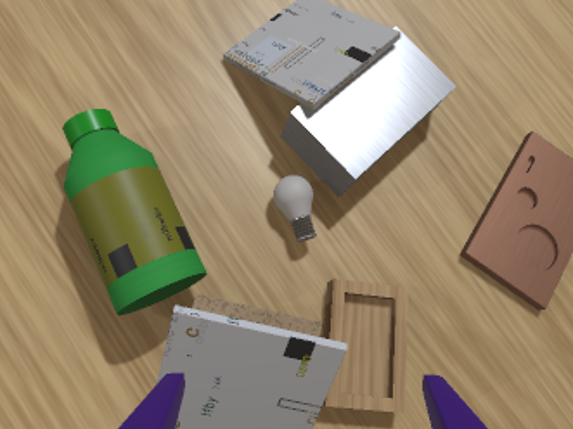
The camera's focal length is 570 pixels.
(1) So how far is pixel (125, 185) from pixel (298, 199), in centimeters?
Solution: 11 cm
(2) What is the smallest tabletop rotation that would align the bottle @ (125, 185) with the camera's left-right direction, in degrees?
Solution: 64°
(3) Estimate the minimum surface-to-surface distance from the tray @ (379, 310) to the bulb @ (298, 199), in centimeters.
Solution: 3 cm
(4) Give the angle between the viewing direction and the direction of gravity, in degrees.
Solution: 18°
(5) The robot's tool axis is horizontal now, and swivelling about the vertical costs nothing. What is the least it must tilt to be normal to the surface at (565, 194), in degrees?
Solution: 90°
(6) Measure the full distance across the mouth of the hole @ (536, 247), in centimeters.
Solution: 3 cm
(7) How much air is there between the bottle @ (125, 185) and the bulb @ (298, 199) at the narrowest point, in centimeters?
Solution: 6 cm
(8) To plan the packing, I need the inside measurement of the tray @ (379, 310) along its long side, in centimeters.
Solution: 6 cm
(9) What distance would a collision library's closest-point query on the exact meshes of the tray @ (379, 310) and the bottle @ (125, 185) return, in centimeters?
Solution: 8 cm
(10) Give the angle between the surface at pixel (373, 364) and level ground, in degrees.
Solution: 0°
